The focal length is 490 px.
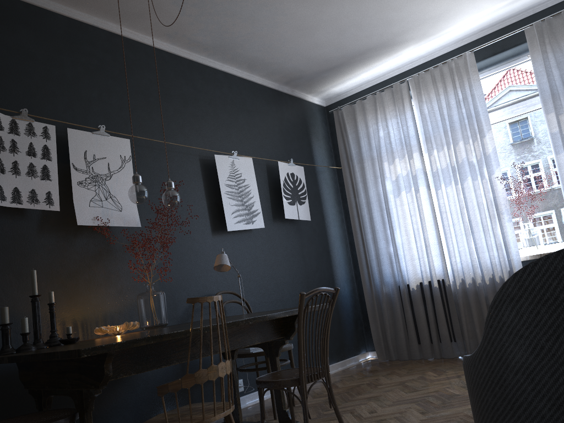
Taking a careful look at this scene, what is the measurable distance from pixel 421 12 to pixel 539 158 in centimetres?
172

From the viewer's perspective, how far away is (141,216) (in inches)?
139

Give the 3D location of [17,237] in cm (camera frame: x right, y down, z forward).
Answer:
(-154, 10, 285)

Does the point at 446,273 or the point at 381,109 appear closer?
the point at 446,273

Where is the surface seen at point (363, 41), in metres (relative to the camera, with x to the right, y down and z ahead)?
(0.75, -1.64, 4.52)

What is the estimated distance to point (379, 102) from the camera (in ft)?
16.9

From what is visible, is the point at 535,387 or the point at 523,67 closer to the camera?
the point at 535,387

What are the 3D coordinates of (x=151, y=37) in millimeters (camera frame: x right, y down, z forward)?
(-1050, -1463, 3936)

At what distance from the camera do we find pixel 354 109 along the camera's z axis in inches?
212

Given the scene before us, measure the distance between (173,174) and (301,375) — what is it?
2.07 metres

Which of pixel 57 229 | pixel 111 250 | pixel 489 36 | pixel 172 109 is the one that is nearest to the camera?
pixel 57 229

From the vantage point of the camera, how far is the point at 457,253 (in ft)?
15.1

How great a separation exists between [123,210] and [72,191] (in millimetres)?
354

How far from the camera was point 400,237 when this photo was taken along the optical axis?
5.00 m

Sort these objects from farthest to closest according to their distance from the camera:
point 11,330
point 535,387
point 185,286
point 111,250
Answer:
1. point 185,286
2. point 111,250
3. point 11,330
4. point 535,387

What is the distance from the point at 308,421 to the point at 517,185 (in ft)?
9.82

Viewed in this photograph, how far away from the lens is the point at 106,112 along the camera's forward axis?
3495 millimetres

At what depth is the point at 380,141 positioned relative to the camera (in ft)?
17.0

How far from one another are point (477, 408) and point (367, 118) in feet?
14.4

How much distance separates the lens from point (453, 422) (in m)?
2.63

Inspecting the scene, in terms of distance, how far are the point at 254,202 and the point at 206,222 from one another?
546 millimetres

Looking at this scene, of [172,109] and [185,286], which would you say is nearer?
[185,286]

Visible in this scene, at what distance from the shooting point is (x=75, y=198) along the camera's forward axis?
3.08 m
